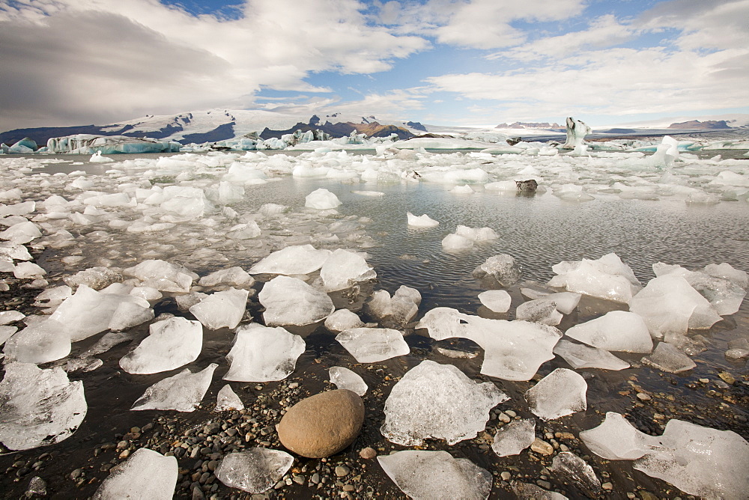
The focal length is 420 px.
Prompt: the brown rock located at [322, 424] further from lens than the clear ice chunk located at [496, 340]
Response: no

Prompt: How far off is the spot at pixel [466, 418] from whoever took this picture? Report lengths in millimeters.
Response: It's 1016 millimeters away.

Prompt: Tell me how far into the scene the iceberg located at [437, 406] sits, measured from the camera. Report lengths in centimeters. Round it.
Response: 103 centimeters or so.

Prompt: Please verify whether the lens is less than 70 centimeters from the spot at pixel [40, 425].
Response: no

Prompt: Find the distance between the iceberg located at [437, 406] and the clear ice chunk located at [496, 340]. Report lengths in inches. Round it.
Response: The distance is about 15 inches.

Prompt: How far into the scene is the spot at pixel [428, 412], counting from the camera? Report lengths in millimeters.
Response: Approximately 1020 millimeters.

